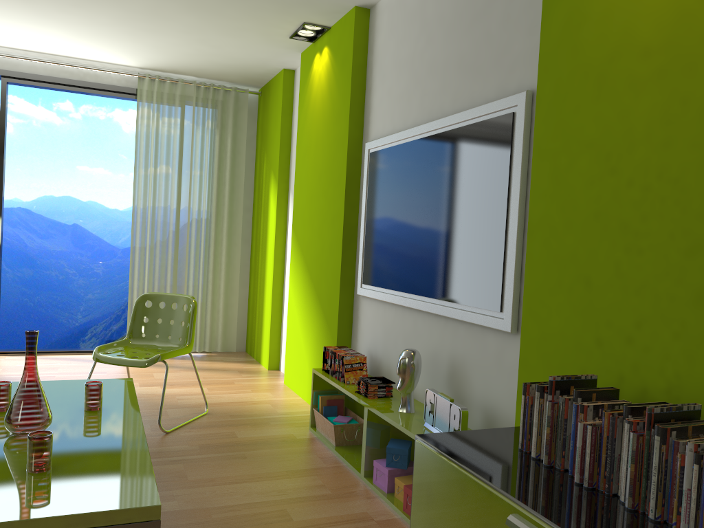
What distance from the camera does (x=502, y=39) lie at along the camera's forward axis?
8.34 feet

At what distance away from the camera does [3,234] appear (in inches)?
421

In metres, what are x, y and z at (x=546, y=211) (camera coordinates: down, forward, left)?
(-0.18, 2.10, -0.67)

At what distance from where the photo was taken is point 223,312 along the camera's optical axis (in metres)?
5.93

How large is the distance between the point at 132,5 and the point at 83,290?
8.38 meters

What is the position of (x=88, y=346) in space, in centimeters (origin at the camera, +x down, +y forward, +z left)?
(153, 1136, 491)

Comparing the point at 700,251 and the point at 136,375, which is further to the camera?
the point at 136,375

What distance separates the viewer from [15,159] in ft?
35.1

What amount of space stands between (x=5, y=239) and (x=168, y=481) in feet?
31.4

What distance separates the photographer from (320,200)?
168 inches

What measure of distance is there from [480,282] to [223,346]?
12.8 feet

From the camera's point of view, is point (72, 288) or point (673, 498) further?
point (72, 288)

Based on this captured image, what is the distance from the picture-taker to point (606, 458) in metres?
1.48

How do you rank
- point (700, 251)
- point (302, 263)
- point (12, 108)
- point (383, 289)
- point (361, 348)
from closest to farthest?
point (700, 251) < point (383, 289) < point (361, 348) < point (302, 263) < point (12, 108)

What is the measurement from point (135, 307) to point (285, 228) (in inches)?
66.9

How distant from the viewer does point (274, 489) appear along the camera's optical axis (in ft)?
9.23

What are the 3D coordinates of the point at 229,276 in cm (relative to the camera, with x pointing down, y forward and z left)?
(12, 596, 120)

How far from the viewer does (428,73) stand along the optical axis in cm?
311

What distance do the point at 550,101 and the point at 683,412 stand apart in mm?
1146

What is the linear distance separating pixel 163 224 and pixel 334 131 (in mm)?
2369

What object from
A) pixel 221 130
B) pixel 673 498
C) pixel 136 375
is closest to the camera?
pixel 673 498

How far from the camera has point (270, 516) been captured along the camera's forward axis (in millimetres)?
2538

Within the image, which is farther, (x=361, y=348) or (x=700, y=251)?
(x=361, y=348)
